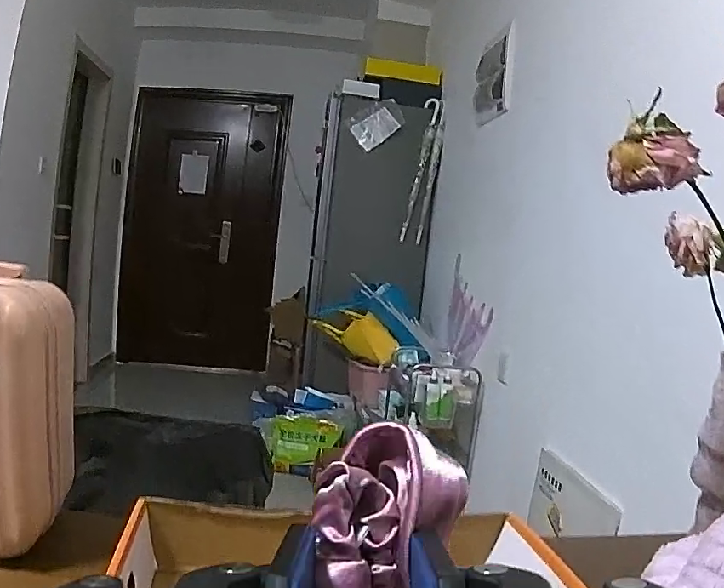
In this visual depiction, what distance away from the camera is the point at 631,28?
130.0 cm

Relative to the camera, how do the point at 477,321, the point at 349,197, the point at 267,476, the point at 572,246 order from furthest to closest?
the point at 349,197
the point at 477,321
the point at 572,246
the point at 267,476

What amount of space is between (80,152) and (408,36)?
7.235ft

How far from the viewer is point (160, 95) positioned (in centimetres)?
457.9

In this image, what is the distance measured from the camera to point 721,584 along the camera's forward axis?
162mm

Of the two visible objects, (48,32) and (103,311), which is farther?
(103,311)

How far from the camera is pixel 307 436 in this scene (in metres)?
2.690

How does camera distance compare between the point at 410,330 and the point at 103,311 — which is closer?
the point at 410,330

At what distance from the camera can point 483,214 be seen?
2.333 m

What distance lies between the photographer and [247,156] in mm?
4728

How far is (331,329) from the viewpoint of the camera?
283.0cm

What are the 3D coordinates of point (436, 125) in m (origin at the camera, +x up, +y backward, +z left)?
(0.845, -3.088, -0.367)

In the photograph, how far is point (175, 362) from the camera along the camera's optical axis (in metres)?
4.777

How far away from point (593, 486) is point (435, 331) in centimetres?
158.0

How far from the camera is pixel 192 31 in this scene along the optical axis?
4412 millimetres

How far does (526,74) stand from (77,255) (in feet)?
9.995

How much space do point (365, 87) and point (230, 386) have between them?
7.529ft

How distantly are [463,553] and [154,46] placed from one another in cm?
481.1

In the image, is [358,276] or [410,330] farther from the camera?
[358,276]

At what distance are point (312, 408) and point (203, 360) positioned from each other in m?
2.110

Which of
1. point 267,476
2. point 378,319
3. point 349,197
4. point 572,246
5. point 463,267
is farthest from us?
point 349,197

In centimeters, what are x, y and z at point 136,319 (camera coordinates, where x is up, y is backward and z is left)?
(-16.5, -470.8, 173.7)

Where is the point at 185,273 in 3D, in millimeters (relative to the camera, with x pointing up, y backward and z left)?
(175, -4730, 1341)
